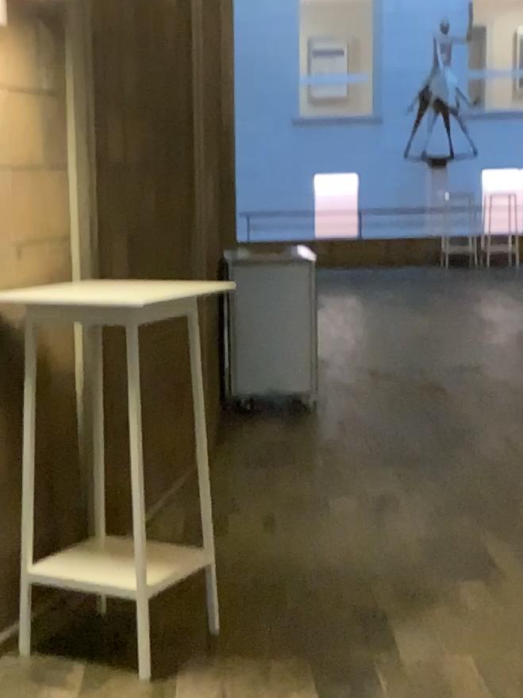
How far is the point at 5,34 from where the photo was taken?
396cm

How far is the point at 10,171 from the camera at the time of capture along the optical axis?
13.3ft

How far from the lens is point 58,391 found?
427cm

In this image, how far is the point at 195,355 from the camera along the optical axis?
4.34m

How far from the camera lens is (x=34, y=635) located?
4134 mm
